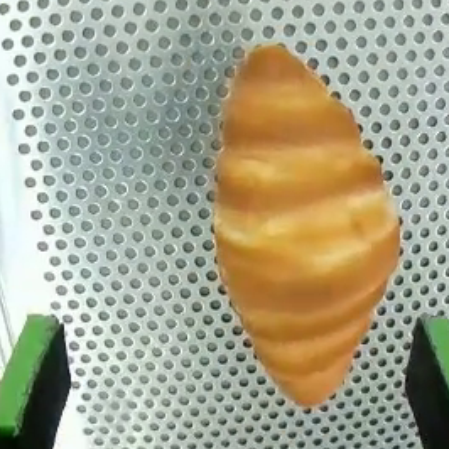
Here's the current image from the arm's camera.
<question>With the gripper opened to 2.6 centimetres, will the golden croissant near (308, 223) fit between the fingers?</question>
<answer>no</answer>
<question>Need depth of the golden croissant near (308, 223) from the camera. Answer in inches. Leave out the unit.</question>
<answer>7.9</answer>
